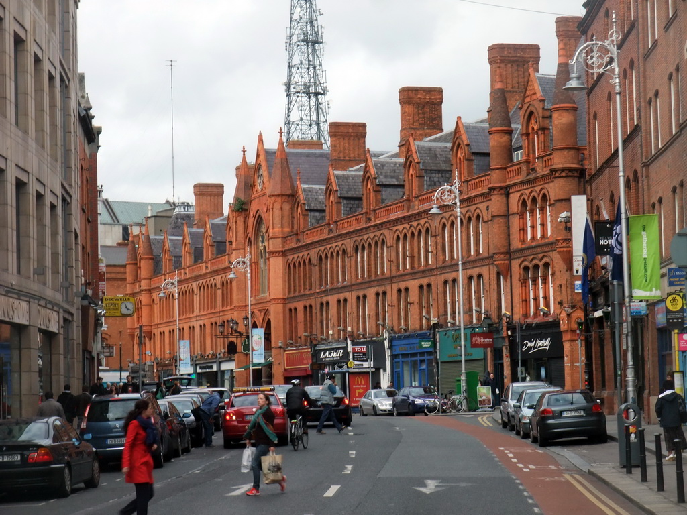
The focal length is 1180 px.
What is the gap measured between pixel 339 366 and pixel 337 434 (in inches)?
1463

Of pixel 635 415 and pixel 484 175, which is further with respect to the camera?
pixel 484 175

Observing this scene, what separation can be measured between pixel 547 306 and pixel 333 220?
25.6 m

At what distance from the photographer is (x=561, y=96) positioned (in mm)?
50844

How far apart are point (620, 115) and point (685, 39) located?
698 cm

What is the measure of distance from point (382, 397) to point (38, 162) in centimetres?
2711

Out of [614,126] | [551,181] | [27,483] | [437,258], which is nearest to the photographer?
[27,483]

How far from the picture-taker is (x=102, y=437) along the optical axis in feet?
82.0

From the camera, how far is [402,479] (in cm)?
2045

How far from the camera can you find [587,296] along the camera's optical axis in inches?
1751

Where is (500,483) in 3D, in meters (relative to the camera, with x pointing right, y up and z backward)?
(2.63, -3.77, -19.77)

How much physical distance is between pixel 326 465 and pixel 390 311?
43886 mm

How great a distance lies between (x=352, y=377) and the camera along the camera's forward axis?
231ft

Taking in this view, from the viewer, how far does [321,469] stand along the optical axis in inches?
900

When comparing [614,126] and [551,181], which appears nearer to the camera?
[614,126]

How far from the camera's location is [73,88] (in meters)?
41.8

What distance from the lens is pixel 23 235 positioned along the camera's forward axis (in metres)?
31.2

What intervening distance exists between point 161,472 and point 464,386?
31.2 meters

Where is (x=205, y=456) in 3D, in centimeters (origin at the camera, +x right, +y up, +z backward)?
(-341, -492, -2927)

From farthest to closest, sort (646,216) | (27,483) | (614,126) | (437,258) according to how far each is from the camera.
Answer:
1. (437,258)
2. (614,126)
3. (646,216)
4. (27,483)

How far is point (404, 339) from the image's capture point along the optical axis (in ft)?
214

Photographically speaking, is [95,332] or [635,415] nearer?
[635,415]

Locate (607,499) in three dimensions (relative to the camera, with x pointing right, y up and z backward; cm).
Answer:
(384, -351, -1720)
